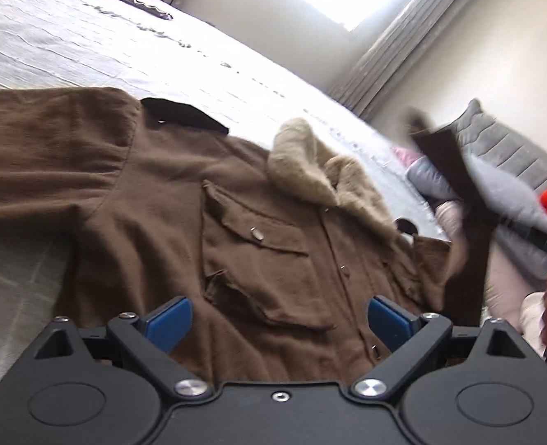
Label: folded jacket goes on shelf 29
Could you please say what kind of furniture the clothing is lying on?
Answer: A bed
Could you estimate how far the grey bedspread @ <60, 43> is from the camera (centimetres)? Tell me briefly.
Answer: Roughly 34.9cm.
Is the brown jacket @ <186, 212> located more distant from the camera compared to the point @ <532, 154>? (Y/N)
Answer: N
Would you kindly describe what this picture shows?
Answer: A brown jacket with a fluffy cream collar is spread out on a bed, with a gripper with blue pads in the foreground and cushions in the background.
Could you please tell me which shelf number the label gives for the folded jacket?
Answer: The label says the folded jacket goes on shelf 29.
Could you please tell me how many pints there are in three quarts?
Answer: There are six pints in three quarts.
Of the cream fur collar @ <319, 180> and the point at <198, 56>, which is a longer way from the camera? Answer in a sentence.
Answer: My answer is the point at <198, 56>.
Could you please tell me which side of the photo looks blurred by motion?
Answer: The right side
